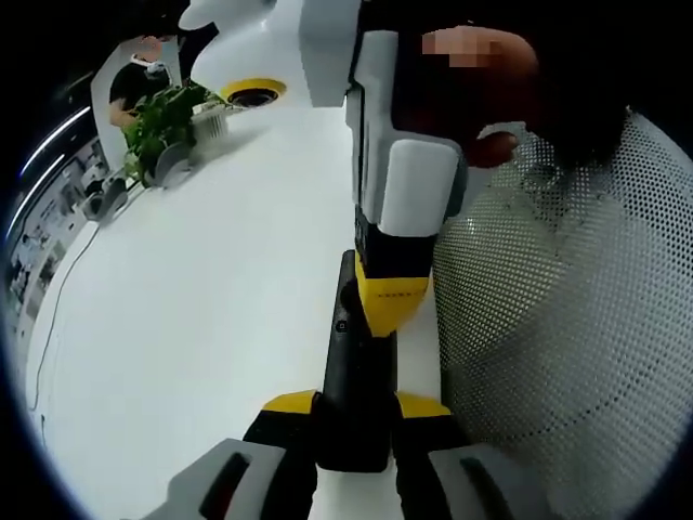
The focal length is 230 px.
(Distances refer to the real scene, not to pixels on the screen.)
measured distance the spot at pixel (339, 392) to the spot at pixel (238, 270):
5.5 in
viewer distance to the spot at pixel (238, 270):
7.2 in
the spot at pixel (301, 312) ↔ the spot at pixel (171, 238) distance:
8.8 in
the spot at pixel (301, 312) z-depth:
6.2 in
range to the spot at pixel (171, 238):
8.6 in
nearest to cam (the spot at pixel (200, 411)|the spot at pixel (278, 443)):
the spot at pixel (278, 443)
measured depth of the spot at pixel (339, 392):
4.2 in
